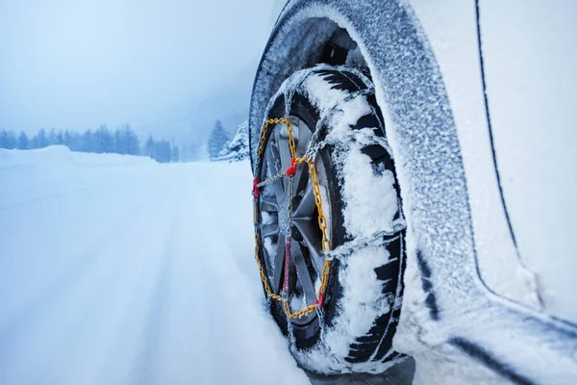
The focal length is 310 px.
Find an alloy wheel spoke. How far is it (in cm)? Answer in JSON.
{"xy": [303, 271], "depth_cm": 67.6}
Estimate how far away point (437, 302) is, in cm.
39.4
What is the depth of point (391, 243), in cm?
45.6
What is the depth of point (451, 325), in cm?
38.2
